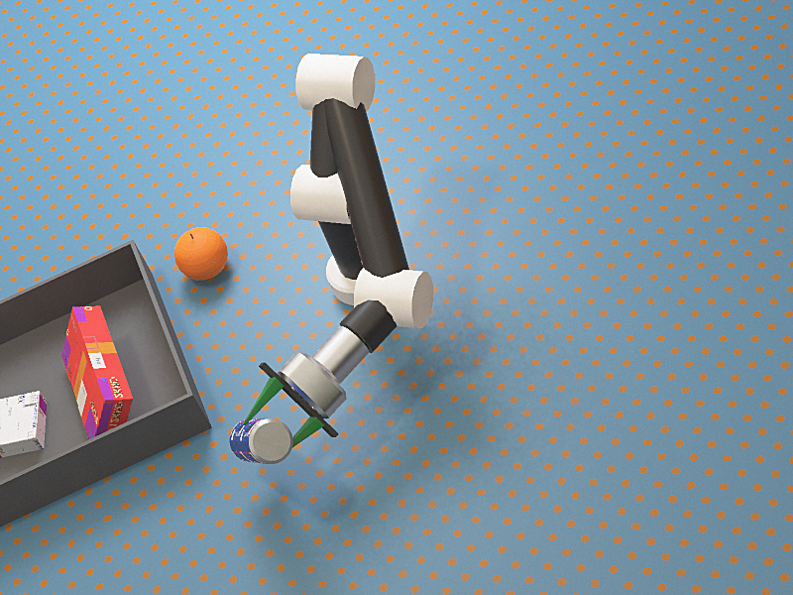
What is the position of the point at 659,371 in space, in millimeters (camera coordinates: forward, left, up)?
(2245, -322, -90)

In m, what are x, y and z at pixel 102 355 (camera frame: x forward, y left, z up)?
(2.369, 0.380, -0.075)

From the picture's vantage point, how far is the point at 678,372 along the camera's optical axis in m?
2.24

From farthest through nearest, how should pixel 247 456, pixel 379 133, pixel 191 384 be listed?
pixel 379 133, pixel 191 384, pixel 247 456

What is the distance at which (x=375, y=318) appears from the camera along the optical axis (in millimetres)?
2228

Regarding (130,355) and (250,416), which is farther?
(130,355)

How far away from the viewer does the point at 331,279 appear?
2424 millimetres

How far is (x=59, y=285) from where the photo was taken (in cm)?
250.8

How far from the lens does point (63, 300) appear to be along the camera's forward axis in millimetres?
2531

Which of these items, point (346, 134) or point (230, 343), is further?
point (230, 343)

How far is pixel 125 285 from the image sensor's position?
2.55 m

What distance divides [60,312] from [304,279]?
0.35 metres

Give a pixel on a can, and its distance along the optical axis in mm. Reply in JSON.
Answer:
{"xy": [262, 440], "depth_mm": 2141}

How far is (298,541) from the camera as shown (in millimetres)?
2224

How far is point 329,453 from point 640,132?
0.62 metres

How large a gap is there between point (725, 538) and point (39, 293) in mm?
1000

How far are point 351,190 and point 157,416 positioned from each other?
0.38 m

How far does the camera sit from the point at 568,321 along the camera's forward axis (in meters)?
2.33
